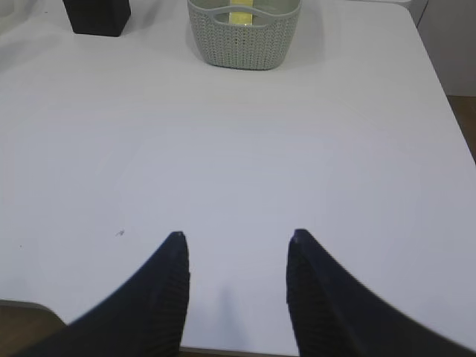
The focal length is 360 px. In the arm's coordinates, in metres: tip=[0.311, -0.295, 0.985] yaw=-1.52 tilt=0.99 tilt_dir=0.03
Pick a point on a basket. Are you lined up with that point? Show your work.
Basket: pixel (256, 46)
Where the gripper would land if lowered vertically: (223, 336)
Gap right in the picture ~ 0.043 m
Gap up in the picture ~ 0.354 m
Picture right, in the arm's axes = (cos(yaw), sin(yaw)) = (cos(-1.52), sin(-1.52)) = (0.051, -0.999)
Picture up, in the arm's axes = (-sin(yaw), cos(yaw)) = (0.999, 0.051)
Move = gap right * picture right + gap up * picture up = 0.043 * (0.051, -0.999) + 0.354 * (0.999, 0.051) = (0.356, -0.025) m
Target = tip + move = (0.311, -0.295) + (0.356, -0.025) = (0.667, -0.320) m
Distance to move = sqrt(0.356**2 + (-0.025)**2) = 0.357 m
Lined up (within 0.02 m)? 0.357 >= 0.02, so no
